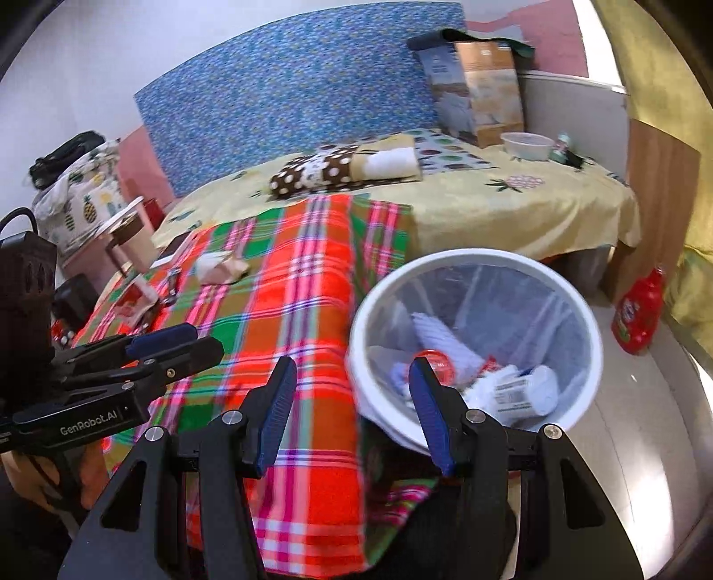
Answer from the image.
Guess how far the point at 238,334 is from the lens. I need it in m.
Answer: 0.275
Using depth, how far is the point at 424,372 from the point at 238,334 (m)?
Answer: 0.228
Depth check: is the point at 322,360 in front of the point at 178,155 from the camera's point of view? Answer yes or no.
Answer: yes
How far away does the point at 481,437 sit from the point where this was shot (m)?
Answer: 0.064
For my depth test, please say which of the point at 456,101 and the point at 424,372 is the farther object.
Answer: point at 456,101
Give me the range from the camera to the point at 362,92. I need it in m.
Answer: 1.129
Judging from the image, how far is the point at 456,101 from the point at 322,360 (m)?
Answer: 1.245
